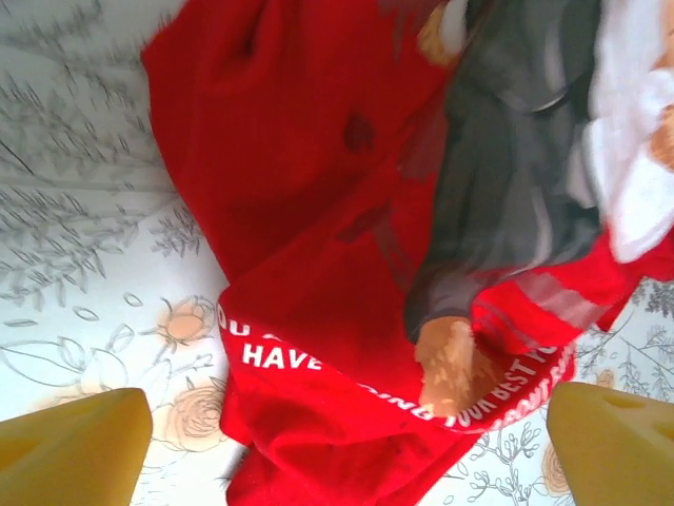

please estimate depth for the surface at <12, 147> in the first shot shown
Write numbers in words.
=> one hundred thirty-four millimetres
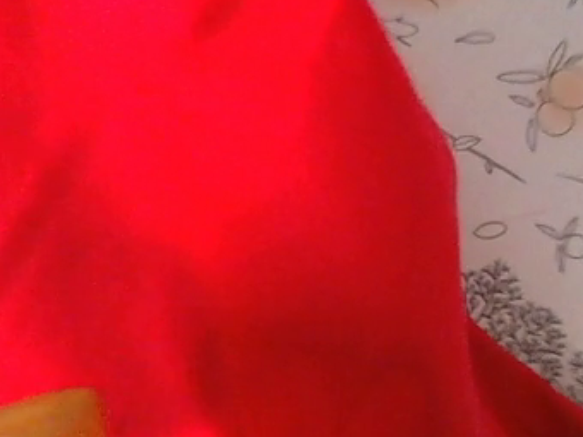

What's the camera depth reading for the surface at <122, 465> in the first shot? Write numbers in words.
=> eighty-four millimetres
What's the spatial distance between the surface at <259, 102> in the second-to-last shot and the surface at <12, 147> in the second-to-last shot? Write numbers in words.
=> eighty-three millimetres
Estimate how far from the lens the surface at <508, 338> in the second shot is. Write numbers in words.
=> one hundred fifty-six millimetres
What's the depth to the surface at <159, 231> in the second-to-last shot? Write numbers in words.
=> one hundred fifty-three millimetres
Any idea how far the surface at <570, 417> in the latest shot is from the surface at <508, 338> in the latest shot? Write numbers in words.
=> twenty-two millimetres
